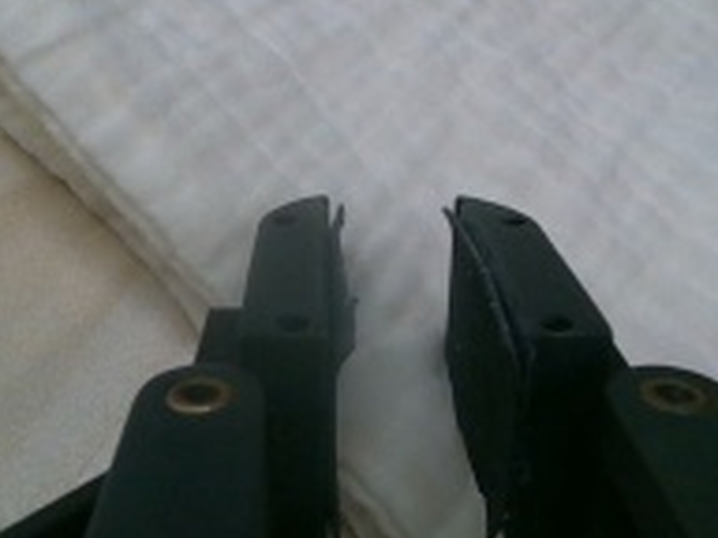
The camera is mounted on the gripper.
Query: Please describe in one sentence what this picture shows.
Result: The picture shows the two open jaws of a gripper positioned above pale, woven fabric, with a beige surface visible at the left.
Query: Is point (x=117, y=20) nearer than 20 cm to the camera or not? Answer in JSON.
Result: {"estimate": true}
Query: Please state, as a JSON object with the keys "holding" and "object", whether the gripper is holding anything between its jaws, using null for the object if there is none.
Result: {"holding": false, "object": null}
Query: What's the camera depth reading for the cloth located at (x=648, y=50)? [cm] Answer in JSON.
Result: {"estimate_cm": 15.2}
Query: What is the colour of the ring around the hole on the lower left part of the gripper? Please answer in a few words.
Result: A brassy gold colour.
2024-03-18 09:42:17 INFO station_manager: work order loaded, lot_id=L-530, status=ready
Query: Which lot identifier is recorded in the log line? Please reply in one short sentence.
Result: The recorded lot identifier is L-530.
